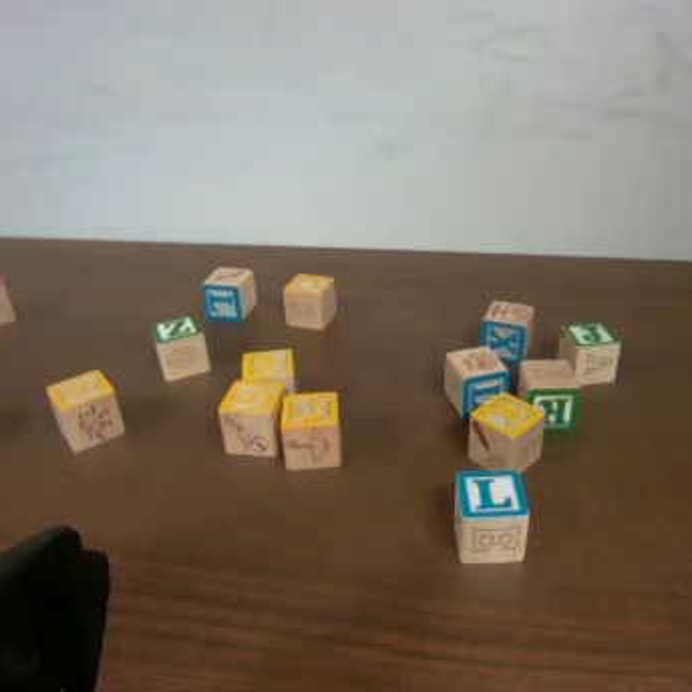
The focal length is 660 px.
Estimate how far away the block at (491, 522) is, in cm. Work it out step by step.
True size: about 4.2 cm
Edge pixels: (491, 471), (491, 562)
Size in pixels = 562 - 471 = 91 px
Distance = focal length * true size / size in pixels = 660 * 4.2 / 91 = 30.5 cm
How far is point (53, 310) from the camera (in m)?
0.53
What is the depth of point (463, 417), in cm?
40.3
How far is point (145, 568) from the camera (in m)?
0.30
